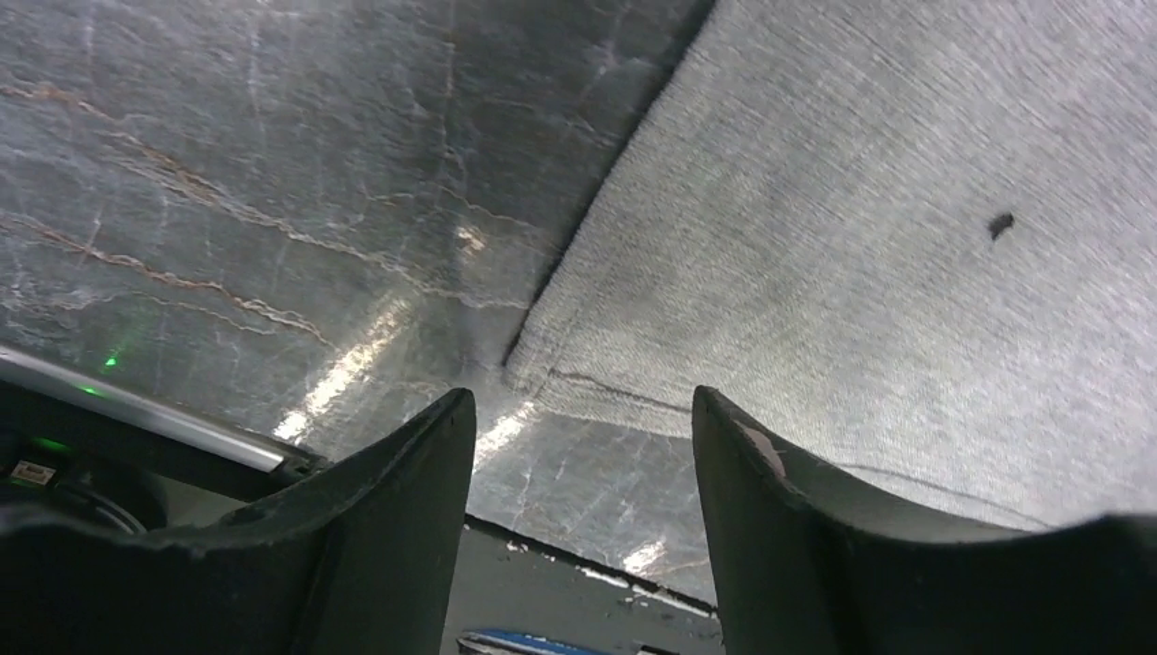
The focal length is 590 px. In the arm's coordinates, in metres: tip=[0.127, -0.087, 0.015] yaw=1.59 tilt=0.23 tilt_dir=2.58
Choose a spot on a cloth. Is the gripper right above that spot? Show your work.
Cloth: at (789, 273)
Going straight down, the gripper lands at: (575, 374)
Gap right in the picture ≈ 0.053 m
Gap up in the picture ≈ 0.029 m
Picture right, in the arm's axes = (cos(yaw), sin(yaw)) = (cos(1.59), sin(1.59)) = (-0.019, 1.000)
Picture up, in the arm's axes = (-sin(yaw), cos(yaw)) = (-1.000, -0.019)
Move = gap right × picture right + gap up × picture up = 0.053 × (-0.019, 1.000) + 0.029 × (-1.000, -0.019) = (-0.030, 0.052) m
Target = tip + move = (0.127, -0.087) + (-0.030, 0.052) = (0.097, -0.035) m
Distance to move = √((-0.030)² + 0.052²) = 0.060 m
Lined up (within 0.02 m)? 0.060 ≥ 0.02, so no
